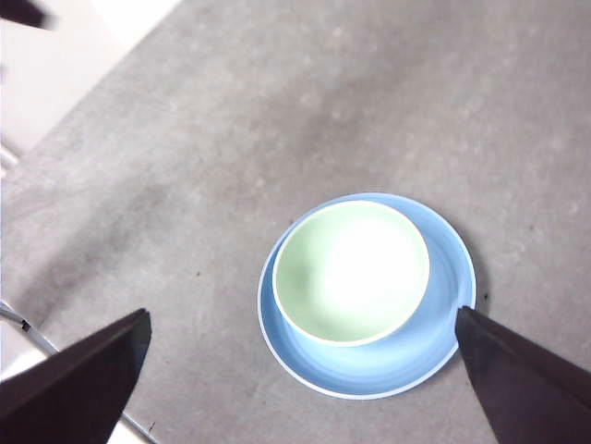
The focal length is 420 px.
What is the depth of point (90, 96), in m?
0.777
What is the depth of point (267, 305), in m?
0.413
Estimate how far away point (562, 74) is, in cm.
47.0
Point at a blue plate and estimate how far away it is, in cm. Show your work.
Location: (380, 369)
Edge pixels: (259, 296), (475, 296)
Apparent size = 475 - 259 = 216 px
Real size: about 20.0 cm
Distance from the camera = focal length * real size / apparent size = 420 * 20.0 / 216 = 38.9 cm
